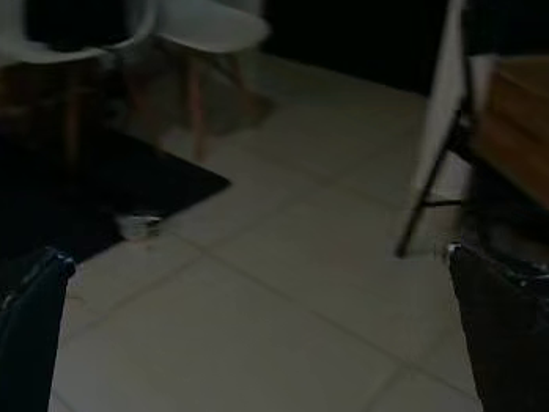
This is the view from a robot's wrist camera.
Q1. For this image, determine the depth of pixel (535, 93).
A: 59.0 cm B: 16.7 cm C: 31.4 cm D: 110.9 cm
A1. D: 110.9 cm

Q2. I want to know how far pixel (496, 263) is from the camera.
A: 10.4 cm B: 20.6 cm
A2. A: 10.4 cm

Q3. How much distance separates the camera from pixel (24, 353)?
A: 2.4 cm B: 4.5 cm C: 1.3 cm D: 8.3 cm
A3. D: 8.3 cm

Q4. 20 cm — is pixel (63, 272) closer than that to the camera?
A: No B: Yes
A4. B: Yes

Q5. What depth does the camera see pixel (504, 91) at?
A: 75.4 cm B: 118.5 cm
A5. B: 118.5 cm

